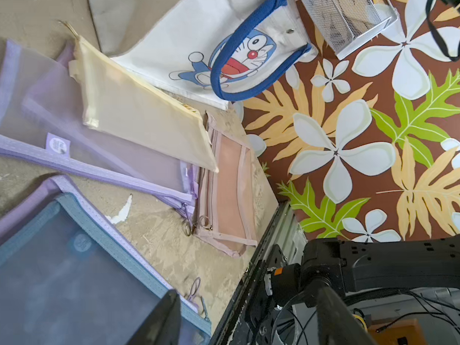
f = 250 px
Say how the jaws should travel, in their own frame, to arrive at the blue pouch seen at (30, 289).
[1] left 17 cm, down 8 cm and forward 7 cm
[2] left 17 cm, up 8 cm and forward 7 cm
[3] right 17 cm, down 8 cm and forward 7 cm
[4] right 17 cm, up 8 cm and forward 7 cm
1
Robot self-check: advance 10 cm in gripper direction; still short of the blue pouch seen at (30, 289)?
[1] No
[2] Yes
1
